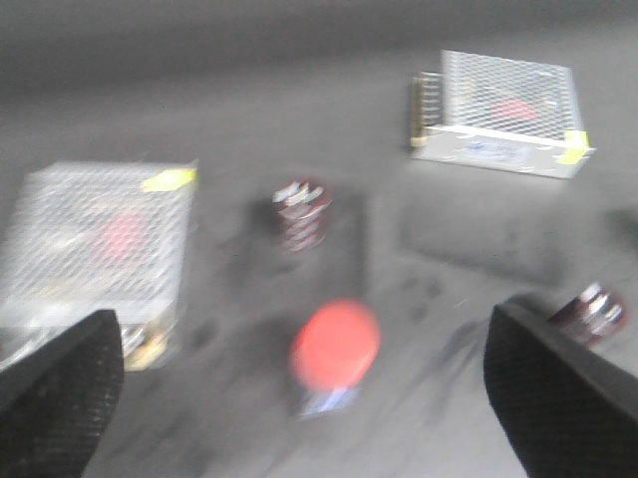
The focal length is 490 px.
Prompt: How far do the fingertips need to slide left or right to match up with the red cap at pixel (335, 349)? Use metres. Leave out the unit. Use signs: + is left.
Response: -0.017

Prompt: Which way in the onboard image, up or down, gets the tool pointing at the red cap at pixel (335, 349)?
Response: down

Prompt: Looking down the gripper's axis, how far ahead of the tips is the red cap at pixel (335, 349)? Use metres. Leave out the unit.
Response: 0.110

